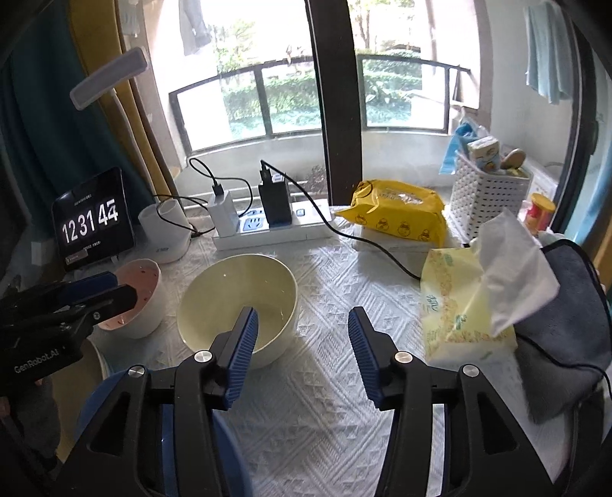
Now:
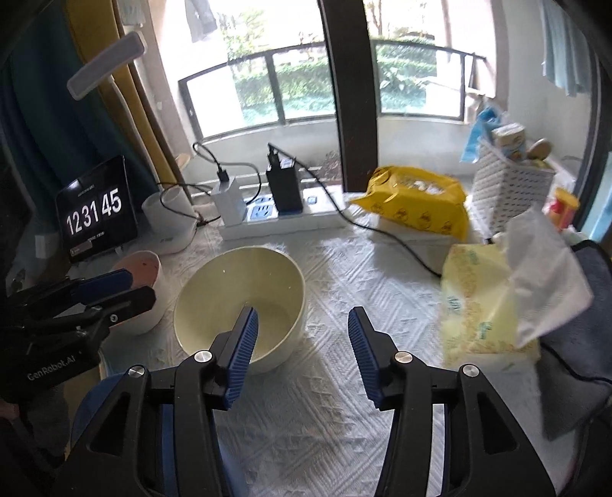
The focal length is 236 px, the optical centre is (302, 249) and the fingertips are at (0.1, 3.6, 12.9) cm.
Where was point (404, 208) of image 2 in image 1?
[385, 218]
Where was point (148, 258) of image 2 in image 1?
[147, 266]
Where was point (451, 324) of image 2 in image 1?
[430, 319]
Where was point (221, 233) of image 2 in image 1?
[215, 244]
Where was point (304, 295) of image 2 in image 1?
[296, 298]
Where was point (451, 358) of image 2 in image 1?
[431, 350]
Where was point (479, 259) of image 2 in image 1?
[454, 261]
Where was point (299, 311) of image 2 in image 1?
[291, 312]
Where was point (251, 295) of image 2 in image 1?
[248, 298]
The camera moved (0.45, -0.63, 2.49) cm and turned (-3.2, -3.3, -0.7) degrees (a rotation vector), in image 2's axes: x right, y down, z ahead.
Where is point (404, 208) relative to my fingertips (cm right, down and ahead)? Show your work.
Match in image 1: (385, 218)
Lens distortion: small
Corrected for the turn = (385, 218) rotated by (3.2, 3.3, 0.7) degrees = (402, 205)
Shift in y = 205 - 208 = -3 px, too small to triangulate
Depth by eye ≈ 24.9 cm
Right of the camera ≈ 11.6 cm
Down from the camera ≈ -4.7 cm
Offset = (right, down, depth) - fingertips = (11.6, -4.7, 24.9) - (0.1, 3.6, 12.9) = (11.5, -8.3, 12.0) cm
Would the fingertips close on that exact spot? no
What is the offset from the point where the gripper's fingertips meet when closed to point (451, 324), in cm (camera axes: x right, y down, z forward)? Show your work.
Match in image 1: (430, 319)
Lens distortion: too large to triangulate
Depth by eye ≈ 16.8 cm
Right of the camera ≈ 12.9 cm
Down from the camera ≈ 6.5 cm
Offset = (right, down, depth) - fingertips = (12.9, 6.5, 16.8) - (0.1, 3.6, 12.9) = (12.8, 2.9, 3.9) cm
Would the fingertips close on that exact spot? no
